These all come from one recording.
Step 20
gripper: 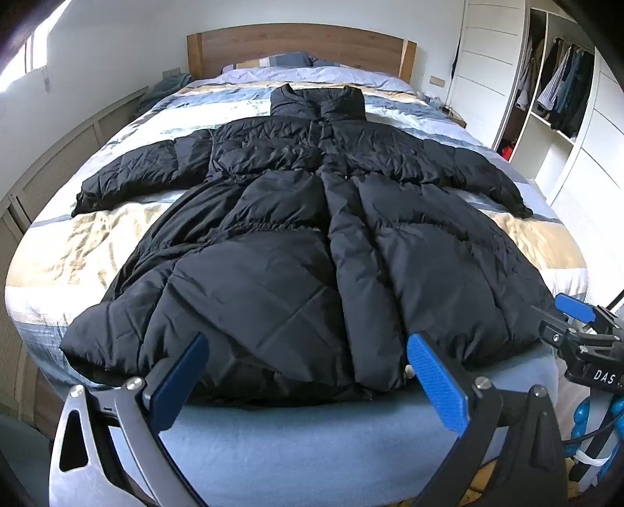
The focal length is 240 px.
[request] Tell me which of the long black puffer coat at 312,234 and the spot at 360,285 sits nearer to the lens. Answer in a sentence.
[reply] The nearer to the camera, of the long black puffer coat at 312,234 and the spot at 360,285, is the spot at 360,285.
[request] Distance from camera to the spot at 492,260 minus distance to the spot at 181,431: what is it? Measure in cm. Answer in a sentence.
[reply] Depth-wise, the spot at 492,260 exceeds the spot at 181,431 by 10.2cm.
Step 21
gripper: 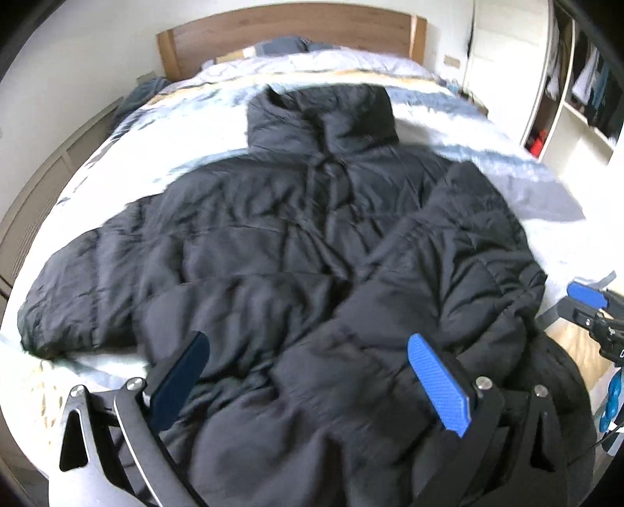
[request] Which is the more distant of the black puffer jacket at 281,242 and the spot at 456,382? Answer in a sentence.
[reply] Ranking the black puffer jacket at 281,242 and the spot at 456,382 by depth, the farther comes out as the black puffer jacket at 281,242.
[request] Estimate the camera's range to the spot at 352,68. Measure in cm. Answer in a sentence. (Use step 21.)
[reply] The spot at 352,68 appears at a camera distance of 94.2cm.
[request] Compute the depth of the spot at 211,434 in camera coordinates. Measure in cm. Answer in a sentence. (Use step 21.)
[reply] Seen from the camera, the spot at 211,434 lies at a depth of 12.4cm.
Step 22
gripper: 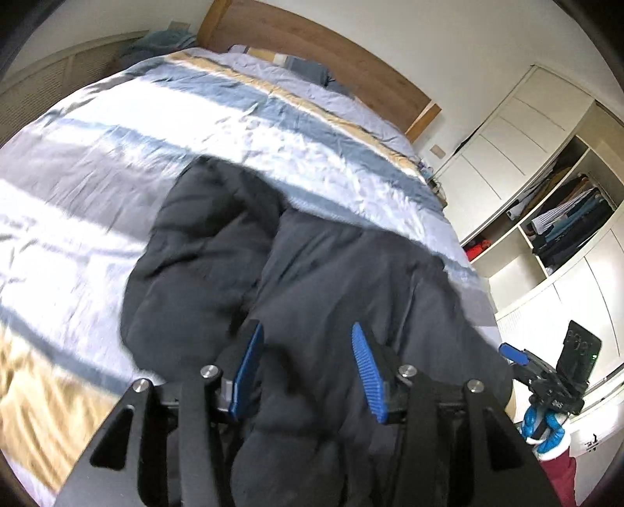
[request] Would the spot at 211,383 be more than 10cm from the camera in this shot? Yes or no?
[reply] No
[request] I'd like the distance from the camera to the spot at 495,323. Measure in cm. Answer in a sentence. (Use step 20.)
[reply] The camera sees the spot at 495,323 at a depth of 16.9cm.
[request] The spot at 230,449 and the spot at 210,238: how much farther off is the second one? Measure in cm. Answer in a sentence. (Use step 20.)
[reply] The extra depth of the spot at 210,238 over the spot at 230,449 is 10.2cm.
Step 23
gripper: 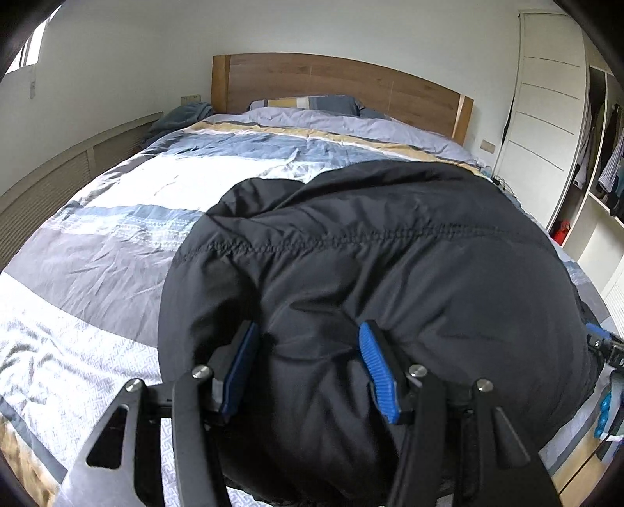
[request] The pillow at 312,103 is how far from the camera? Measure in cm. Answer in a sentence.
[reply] The pillow at 312,103 appears at a camera distance of 121.3cm.
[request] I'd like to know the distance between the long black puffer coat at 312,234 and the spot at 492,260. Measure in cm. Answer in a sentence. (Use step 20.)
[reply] A string stretched from the long black puffer coat at 312,234 to the spot at 492,260 would measure 24.8cm.
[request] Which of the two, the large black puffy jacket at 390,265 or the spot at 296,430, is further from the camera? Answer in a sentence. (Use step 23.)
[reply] For the large black puffy jacket at 390,265 versus the spot at 296,430, the deeper object is the large black puffy jacket at 390,265.
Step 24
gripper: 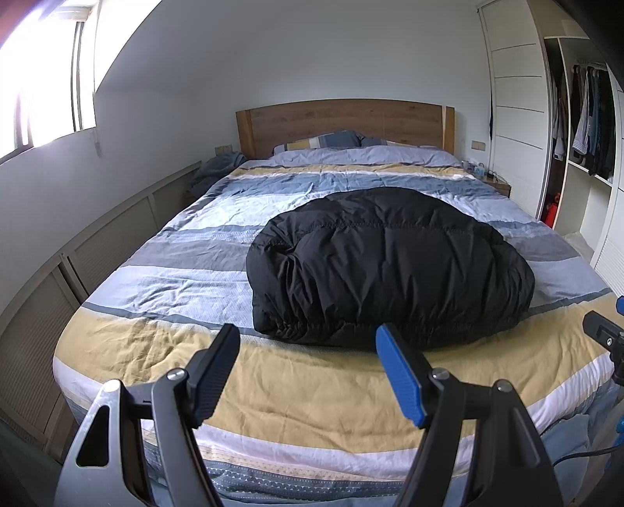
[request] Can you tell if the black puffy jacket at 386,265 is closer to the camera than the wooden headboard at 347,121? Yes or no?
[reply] Yes
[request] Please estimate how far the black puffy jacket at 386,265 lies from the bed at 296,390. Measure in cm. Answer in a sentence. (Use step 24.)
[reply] Measured point to point, the black puffy jacket at 386,265 and the bed at 296,390 are 21.7cm apart.
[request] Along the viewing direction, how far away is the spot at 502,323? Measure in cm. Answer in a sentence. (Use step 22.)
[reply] Measured from the camera, the spot at 502,323 is 115.4cm away.
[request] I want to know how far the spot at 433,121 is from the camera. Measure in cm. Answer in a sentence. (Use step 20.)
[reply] The z-distance from the camera to the spot at 433,121 is 87.8cm.
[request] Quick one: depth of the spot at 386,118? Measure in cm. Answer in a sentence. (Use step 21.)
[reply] From where the picture was taken, the spot at 386,118 is about 35.8cm away.
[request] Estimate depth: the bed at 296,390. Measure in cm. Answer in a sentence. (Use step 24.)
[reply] The camera sees the bed at 296,390 at a depth of 30.6cm.
